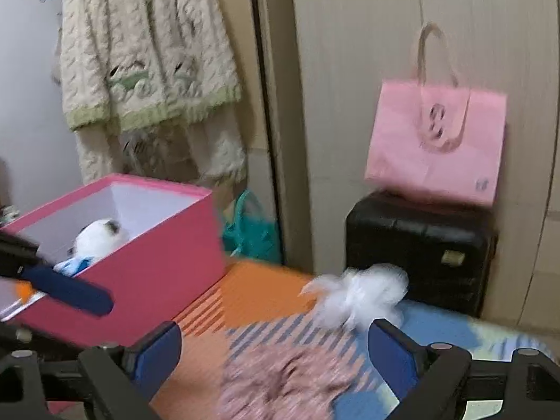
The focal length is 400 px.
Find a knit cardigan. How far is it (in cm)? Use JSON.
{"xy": [146, 44], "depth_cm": 97.9}
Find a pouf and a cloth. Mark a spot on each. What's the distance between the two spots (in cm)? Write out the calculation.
Pouf: pixel (359, 295), depth: about 35.9 cm
Cloth: pixel (280, 388), depth: about 31.6 cm
Gap in the image plane: about 10.4 cm
Depth gap = 35.9 - 31.6 = 4.3 cm
Straight-line distance = sqrt(gap in the image plane^2 + depth gap^2) = sqrt(10.4^2 + 4.3^2) = 11.3 cm
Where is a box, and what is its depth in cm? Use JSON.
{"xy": [152, 263], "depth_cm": 37.1}
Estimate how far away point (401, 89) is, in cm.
87.2
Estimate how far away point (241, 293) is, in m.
0.45
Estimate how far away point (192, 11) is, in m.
1.05
